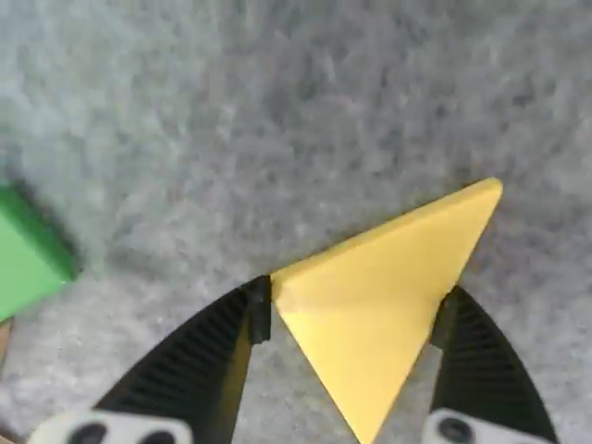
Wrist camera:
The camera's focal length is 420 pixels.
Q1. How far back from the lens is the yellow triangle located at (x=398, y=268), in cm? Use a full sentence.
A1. From the look of it, the yellow triangle located at (x=398, y=268) is 10.9 centimeters from the camera.

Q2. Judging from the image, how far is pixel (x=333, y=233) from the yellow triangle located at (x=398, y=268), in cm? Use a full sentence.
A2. A straight line from pixel (x=333, y=233) to the yellow triangle located at (x=398, y=268) would be 1.9 centimeters long.

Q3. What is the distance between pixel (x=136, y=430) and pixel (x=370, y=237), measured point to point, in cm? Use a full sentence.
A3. The Euclidean distance from pixel (x=136, y=430) to pixel (x=370, y=237) measures 6.7 centimeters.

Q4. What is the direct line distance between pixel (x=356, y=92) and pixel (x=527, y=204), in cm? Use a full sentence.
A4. Between pixel (x=356, y=92) and pixel (x=527, y=204), the distance is 5.3 centimeters.

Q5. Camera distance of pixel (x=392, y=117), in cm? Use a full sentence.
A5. The camera sees pixel (x=392, y=117) at a depth of 9.9 centimeters.

